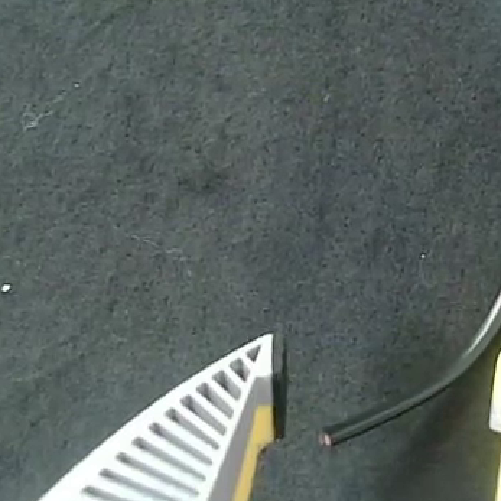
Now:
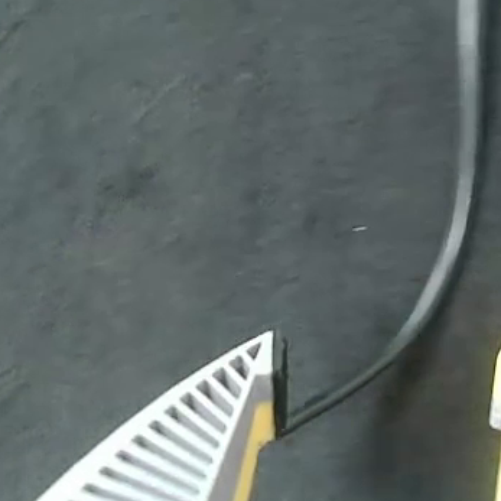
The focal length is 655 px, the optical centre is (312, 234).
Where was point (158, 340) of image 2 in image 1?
[216, 333]
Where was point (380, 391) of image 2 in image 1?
[425, 411]
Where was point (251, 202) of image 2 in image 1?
[321, 216]
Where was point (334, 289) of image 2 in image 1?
[391, 308]
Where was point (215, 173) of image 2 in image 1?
[289, 184]
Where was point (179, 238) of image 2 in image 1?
[248, 240]
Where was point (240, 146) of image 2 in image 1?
[316, 161]
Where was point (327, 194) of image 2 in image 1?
[394, 218]
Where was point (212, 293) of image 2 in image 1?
[274, 297]
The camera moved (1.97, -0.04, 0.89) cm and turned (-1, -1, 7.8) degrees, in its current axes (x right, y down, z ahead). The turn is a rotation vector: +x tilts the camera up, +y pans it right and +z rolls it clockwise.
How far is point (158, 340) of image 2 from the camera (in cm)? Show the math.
Match in image 1: (216, 333)
Lens distortion: small
With the camera's turn undone = (216, 333) rotated by (1, 1, -7.8) degrees = (241, 332)
Disparity in x = 241 - 158 = 83 px
Pixels from centre = 241 - 312 = -71 px
Depth = (focal length × move right - pixels from centre × move ahead) / disparity = (655 × 1.97 - (-71) × 0.89) / 83 = (1290.35 - (-63.19)) / 83 = 1353.54 / 83 = 16.3 cm
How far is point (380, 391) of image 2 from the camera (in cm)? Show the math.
Match in image 1: (425, 411)
Lens distortion: small
With the camera's turn undone = (425, 411) rotated by (1, 1, -7.8) degrees = (458, 382)
Disparity in x = 458 - 380 = 78 px
Pixels from centre = 458 - 312 = 146 px
Depth = (focal length × move right - pixels from centre × move ahead) / disparity = (655 × 1.97 - 146 × 0.89) / 78 = (1290.35 - 129.94) / 78 = 1160.41 / 78 = 14.9 cm
